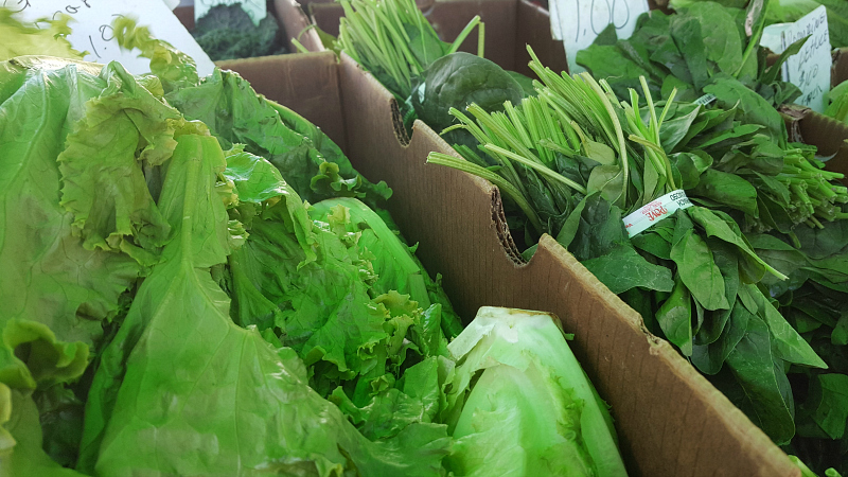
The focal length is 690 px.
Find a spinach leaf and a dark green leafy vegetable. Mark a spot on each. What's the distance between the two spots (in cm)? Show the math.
Spinach leaf: at (761, 383), depth ≈ 41.3 cm
Dark green leafy vegetable: at (683, 245), depth ≈ 43.6 cm
Gap across the image ≈ 9.1 cm
Depth gap = 43.6 − 41.3 = 2.3 cm
Straight-line distance = √(gap across the image² + depth gap²) = √(9.1² + 2.3²) = 9.4 cm
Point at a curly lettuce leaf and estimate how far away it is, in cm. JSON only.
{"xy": [275, 138], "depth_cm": 54.3}
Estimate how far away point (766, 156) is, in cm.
52.2
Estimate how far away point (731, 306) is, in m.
0.426
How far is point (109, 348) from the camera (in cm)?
34.4
